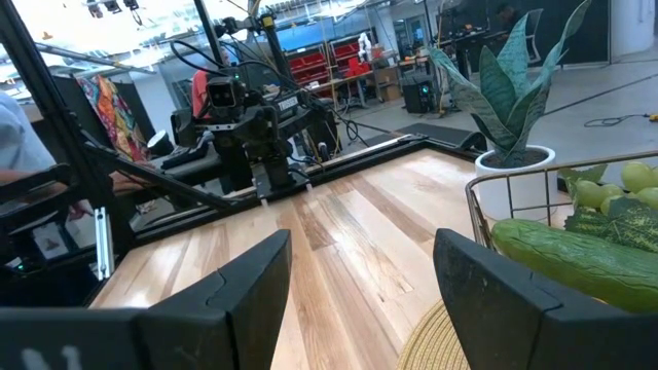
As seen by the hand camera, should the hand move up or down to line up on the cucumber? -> I'd say down.
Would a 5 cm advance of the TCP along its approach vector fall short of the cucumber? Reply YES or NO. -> YES
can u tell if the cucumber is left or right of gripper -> Looks like right.
